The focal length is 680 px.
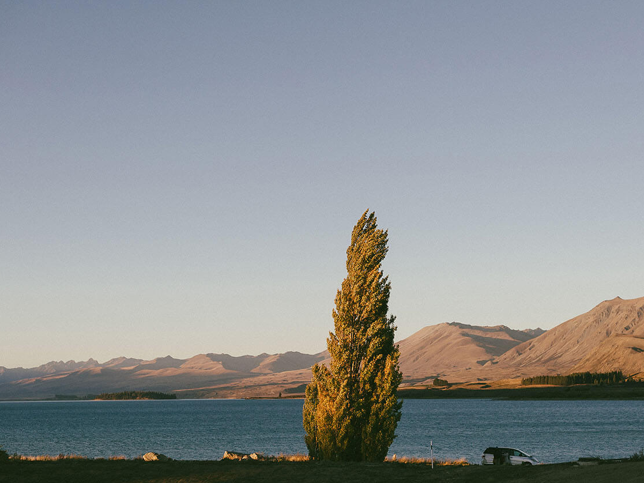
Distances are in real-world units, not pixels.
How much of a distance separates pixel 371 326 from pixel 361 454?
27.3 ft

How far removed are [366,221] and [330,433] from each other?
1515 cm

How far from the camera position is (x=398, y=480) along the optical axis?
116 ft

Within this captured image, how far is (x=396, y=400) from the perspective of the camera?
147 feet

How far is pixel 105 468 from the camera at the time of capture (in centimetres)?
4115

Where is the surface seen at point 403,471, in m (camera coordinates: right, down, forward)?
(4.49, 12.58, 37.03)

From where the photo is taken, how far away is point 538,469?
114 ft

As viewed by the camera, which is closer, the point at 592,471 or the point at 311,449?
the point at 592,471

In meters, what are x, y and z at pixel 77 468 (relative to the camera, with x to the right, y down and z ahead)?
(-14.72, 13.71, 41.52)

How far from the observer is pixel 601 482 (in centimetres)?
3012

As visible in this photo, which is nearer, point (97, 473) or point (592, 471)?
point (592, 471)

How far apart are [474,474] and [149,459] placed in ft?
78.5

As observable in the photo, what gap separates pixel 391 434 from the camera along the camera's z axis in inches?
1753

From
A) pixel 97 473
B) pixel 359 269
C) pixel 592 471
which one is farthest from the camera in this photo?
pixel 359 269

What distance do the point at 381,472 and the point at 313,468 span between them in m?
4.26

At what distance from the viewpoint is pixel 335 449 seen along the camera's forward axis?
43.5 metres

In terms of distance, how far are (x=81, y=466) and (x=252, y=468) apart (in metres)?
10.9

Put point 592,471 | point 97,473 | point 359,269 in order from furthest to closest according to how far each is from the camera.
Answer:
1. point 359,269
2. point 97,473
3. point 592,471

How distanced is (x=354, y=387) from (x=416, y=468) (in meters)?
8.29

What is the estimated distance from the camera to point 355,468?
38.4 meters

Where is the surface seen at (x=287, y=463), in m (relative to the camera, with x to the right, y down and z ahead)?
(-2.09, 13.53, 41.51)

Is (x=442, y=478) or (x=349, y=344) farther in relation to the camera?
(x=349, y=344)

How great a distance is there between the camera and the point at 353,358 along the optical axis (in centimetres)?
4574
